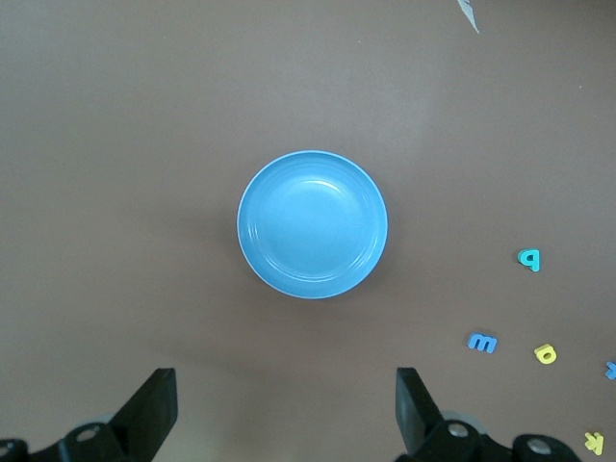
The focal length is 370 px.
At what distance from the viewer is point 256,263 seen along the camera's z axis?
1.656 ft

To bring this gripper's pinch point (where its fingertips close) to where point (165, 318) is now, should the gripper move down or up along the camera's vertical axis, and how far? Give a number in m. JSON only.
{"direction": "down", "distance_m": 0.060}

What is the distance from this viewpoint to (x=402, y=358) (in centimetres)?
54.7

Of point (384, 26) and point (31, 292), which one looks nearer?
point (384, 26)

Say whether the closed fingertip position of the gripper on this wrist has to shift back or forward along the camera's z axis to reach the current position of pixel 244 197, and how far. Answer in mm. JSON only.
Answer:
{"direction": "forward", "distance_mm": 321}

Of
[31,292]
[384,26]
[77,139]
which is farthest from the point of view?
[31,292]

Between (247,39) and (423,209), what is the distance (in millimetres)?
318

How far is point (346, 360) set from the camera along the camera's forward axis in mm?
551

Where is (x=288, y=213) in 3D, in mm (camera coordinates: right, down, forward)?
(-31, -30, 504)

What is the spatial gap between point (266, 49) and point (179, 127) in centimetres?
15.2

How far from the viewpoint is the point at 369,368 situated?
1.811 feet

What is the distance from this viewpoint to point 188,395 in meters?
0.572

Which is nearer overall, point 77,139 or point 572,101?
point 572,101

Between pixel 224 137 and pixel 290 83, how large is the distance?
111 mm

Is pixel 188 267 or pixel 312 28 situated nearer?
pixel 312 28

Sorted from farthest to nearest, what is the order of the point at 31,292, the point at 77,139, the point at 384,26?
the point at 31,292 > the point at 77,139 > the point at 384,26

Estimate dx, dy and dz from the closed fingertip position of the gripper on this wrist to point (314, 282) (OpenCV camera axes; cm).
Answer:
(1.5, 0.3, 34.9)

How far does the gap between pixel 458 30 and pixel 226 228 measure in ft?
1.292

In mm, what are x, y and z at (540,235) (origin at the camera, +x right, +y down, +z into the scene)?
(313, 0, 506)

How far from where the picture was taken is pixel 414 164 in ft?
1.621

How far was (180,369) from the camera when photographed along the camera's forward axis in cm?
56.4

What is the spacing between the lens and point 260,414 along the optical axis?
1.882 ft

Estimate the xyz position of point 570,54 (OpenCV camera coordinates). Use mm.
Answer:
(323, -226, 461)

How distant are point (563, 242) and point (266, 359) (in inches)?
17.77

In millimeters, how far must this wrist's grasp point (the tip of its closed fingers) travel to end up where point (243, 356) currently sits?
419

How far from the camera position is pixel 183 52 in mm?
478

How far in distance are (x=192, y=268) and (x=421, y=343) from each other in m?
0.347
